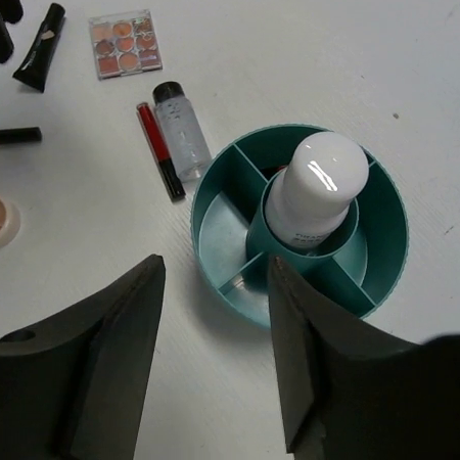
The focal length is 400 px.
Give me the position of the black tube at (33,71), taking the gripper's closed fingertip point as the reference, in centimetres along the camera axes (x forward, y right, z down).
23.7, -18.8, -16.2
Along the camera's axes (x forward, y right, z down), how many centimetres is the pinkish palette from the gripper's fingertips in x, in y, and in z? Make each value positive if it lies on that axis's positive side of the fingertips.
26.6, -10.7, -20.5
the fingertips are the origin. camera axes are x forward, y right, z down. where is the white bottle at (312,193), in centimetres?
3.4, 4.3, -2.9
